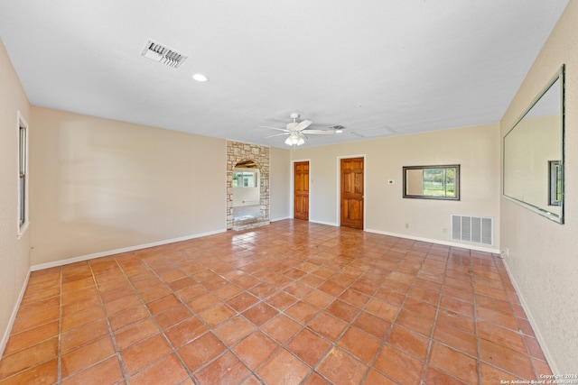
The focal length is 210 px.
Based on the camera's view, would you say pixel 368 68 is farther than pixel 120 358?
Yes

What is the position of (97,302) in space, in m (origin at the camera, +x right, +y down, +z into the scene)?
(-2.18, 1.25, 2.42)

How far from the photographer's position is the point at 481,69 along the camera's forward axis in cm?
219

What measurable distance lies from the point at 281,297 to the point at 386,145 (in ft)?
14.9

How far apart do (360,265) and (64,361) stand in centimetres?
342

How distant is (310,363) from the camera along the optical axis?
161cm

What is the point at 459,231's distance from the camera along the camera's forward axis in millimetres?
4438

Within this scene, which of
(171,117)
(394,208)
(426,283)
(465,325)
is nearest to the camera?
(465,325)

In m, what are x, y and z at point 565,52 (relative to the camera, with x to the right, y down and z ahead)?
(1.90, -0.96, 1.46)

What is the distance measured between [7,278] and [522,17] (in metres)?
4.77

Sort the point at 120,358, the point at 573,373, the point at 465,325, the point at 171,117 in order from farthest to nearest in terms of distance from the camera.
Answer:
the point at 171,117 > the point at 465,325 > the point at 120,358 > the point at 573,373

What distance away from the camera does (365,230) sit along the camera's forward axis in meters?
5.81

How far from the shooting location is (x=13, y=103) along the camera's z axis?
2252 millimetres

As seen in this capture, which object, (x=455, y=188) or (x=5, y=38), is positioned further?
(x=455, y=188)

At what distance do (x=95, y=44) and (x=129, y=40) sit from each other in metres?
0.34

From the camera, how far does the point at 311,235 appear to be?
5.36 metres

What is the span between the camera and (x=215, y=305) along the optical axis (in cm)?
237

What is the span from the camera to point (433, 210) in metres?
4.76

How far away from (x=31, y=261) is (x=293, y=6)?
4880 millimetres

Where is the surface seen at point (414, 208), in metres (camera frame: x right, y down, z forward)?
(2.96, 0.38, 5.00)

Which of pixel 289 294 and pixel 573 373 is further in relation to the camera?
pixel 289 294

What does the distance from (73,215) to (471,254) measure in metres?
7.11

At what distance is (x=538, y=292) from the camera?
6.31 feet
